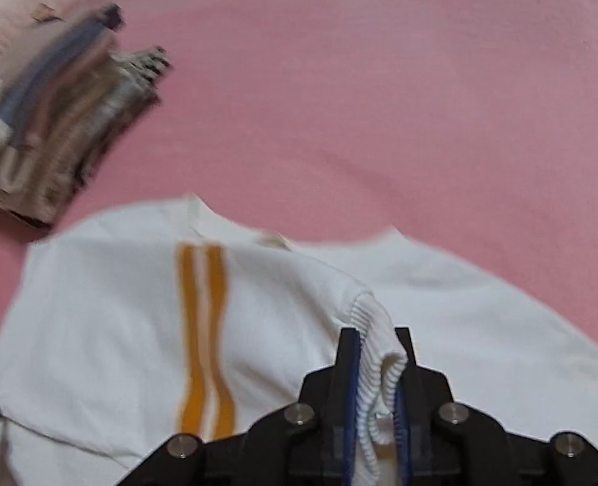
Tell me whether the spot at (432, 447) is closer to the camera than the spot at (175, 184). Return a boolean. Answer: true
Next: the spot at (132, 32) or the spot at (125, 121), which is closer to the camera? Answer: spot at (125, 121)
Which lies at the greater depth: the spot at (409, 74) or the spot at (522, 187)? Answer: spot at (409, 74)
